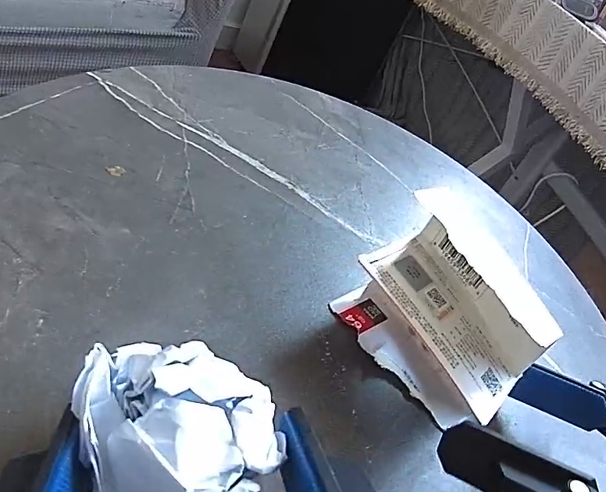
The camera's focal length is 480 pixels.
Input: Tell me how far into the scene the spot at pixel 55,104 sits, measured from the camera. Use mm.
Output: It's 212 millimeters away.
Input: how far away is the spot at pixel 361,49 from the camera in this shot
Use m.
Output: Estimated at 1.591 meters.
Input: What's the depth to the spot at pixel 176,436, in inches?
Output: Roughly 3.5 inches.
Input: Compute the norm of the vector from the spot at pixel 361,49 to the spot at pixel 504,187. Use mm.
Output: I'd say 716 millimeters.
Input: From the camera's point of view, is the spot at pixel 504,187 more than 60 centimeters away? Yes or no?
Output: Yes
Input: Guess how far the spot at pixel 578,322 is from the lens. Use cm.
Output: It's 30.8 centimeters away.
